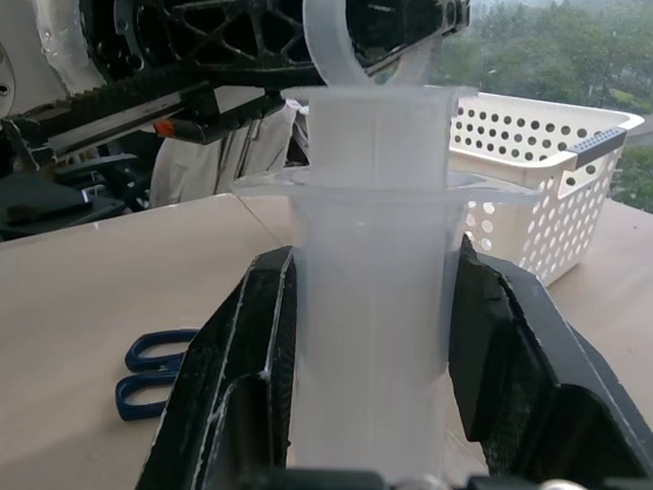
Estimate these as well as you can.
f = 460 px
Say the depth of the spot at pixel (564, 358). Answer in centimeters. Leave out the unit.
6.0

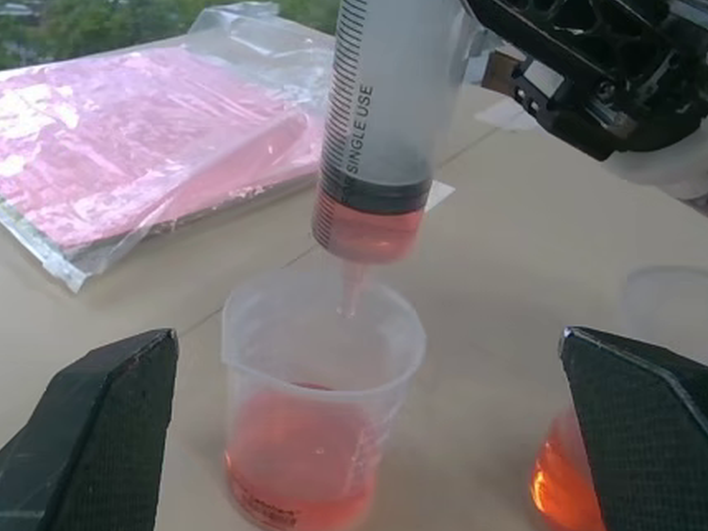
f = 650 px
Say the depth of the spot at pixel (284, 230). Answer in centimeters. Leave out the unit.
43.3

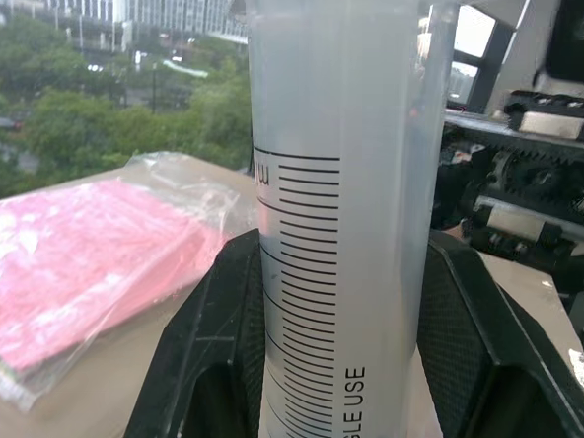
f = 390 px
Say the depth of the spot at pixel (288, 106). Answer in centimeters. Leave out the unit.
6.7

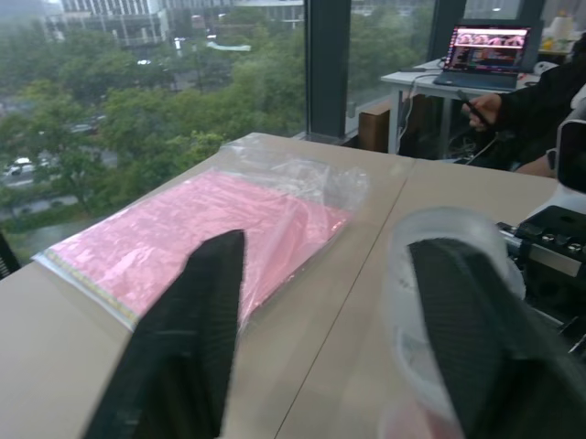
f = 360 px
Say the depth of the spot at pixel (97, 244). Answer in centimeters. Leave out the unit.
44.1

